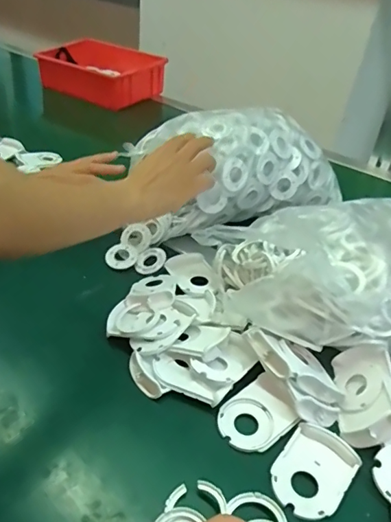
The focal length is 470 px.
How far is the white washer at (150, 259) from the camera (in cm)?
64.0
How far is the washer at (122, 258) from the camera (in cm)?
65.0
